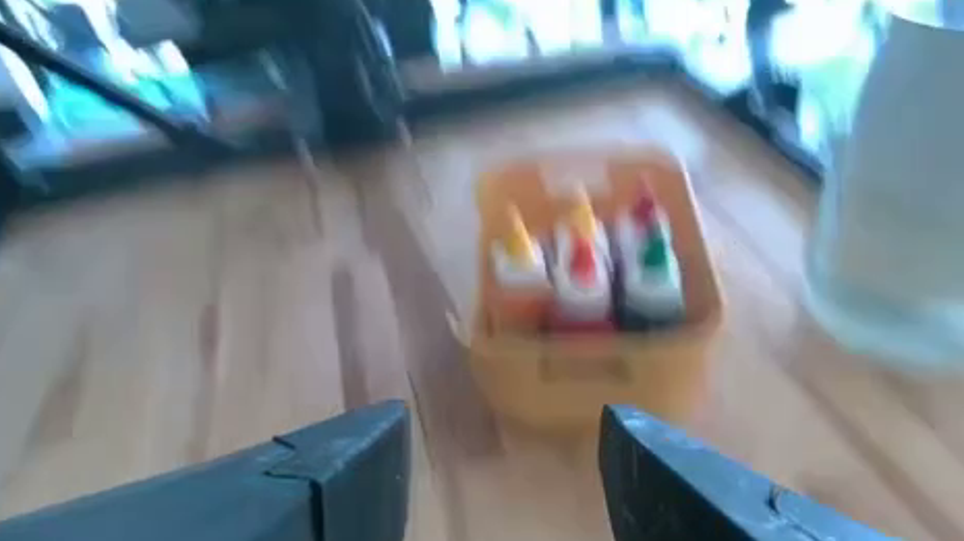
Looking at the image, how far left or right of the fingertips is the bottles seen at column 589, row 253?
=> 59 millimetres right.
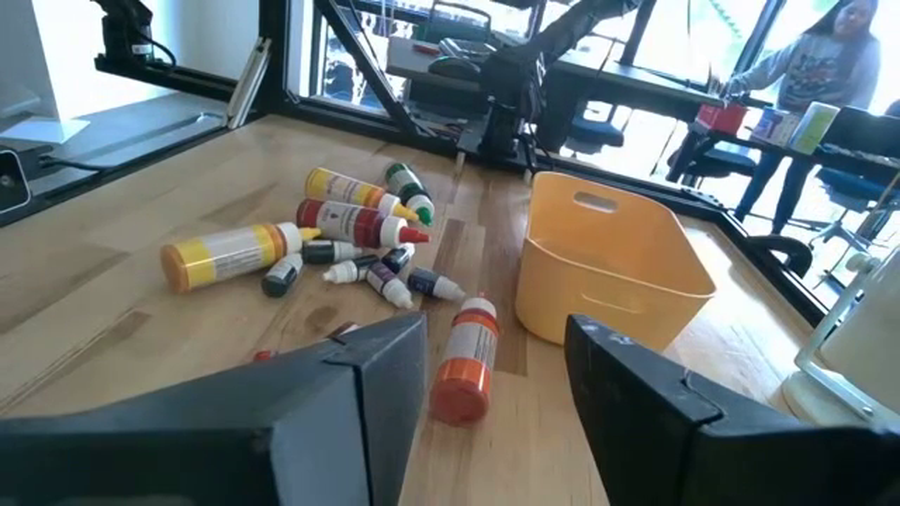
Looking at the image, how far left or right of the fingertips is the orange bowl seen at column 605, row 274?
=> 87 millimetres right.
